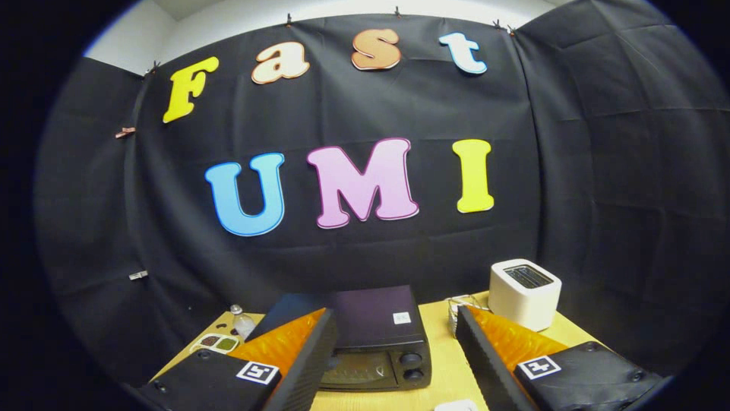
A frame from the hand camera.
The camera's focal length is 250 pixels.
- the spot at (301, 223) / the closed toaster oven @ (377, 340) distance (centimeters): 58.9
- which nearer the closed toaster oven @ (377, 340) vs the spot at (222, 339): closed toaster oven @ (377, 340)
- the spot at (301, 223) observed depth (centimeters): 84.6
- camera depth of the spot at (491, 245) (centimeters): 85.6
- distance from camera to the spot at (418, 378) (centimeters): 32.1
